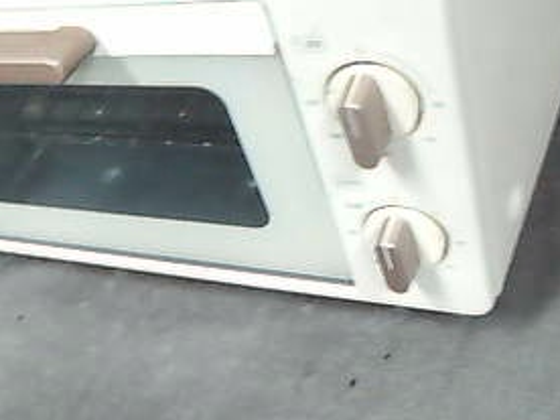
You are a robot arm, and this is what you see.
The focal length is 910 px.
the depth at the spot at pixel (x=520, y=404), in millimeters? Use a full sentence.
Seen from the camera, the spot at pixel (x=520, y=404) lies at a depth of 422mm.
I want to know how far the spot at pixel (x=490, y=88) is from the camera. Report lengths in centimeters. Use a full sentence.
The spot at pixel (x=490, y=88) sits 37.0cm from the camera.
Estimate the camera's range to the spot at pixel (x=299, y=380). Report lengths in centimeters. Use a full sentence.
The spot at pixel (x=299, y=380) appears at a camera distance of 46.0cm.
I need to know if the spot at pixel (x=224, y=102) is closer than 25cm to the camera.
no
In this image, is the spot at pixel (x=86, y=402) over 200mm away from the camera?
yes
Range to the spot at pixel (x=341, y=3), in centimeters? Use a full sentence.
Looking through the camera, the spot at pixel (x=341, y=3) is about 32.5cm away.
